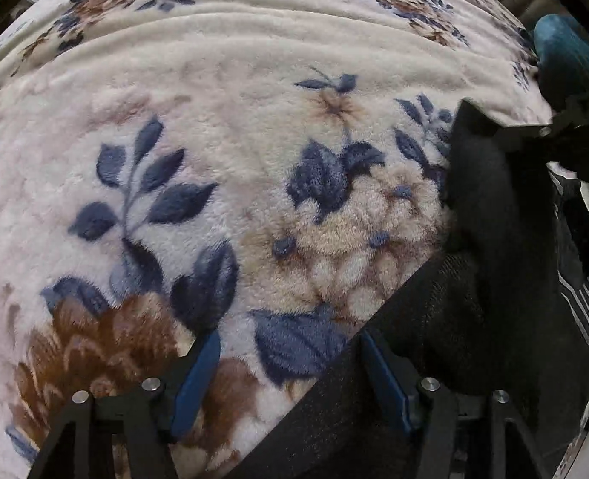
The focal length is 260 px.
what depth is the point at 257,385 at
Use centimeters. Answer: 10.5 cm
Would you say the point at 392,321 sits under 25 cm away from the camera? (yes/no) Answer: yes
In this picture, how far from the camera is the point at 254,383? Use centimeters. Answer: 10.5 cm
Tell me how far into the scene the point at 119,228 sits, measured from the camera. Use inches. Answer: 4.2 in
